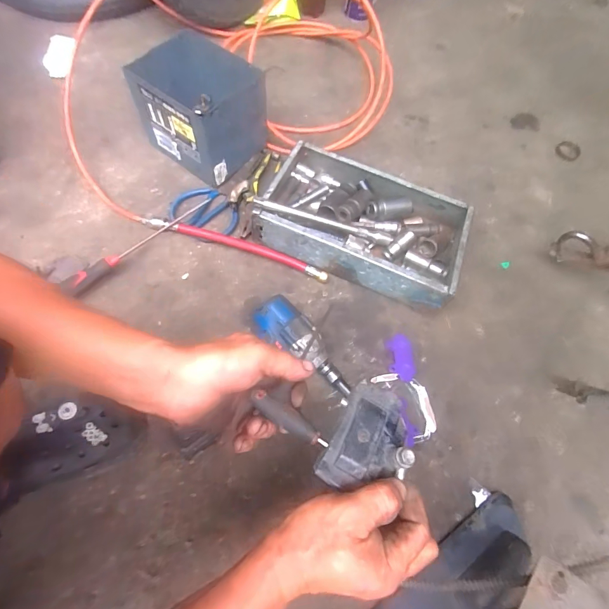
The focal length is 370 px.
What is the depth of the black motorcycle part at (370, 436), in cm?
30.7
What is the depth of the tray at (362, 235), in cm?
64.5
